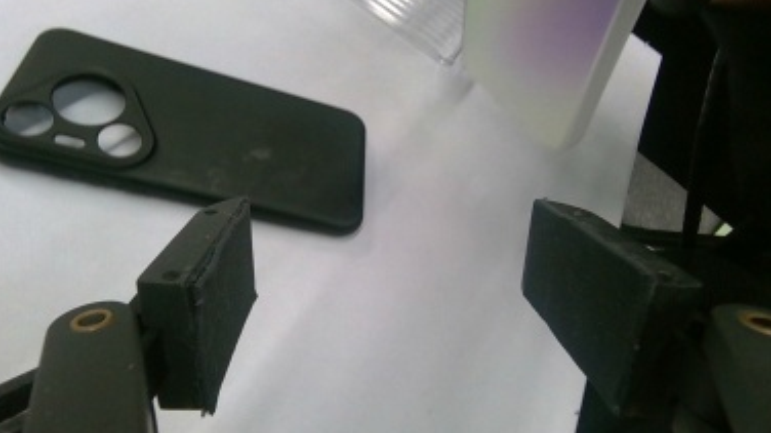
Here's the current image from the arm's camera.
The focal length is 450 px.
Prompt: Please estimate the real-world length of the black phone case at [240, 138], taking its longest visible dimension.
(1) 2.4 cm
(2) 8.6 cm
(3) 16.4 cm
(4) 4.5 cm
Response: 3

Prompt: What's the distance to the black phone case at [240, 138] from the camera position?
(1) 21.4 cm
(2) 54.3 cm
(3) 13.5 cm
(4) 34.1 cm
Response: 1

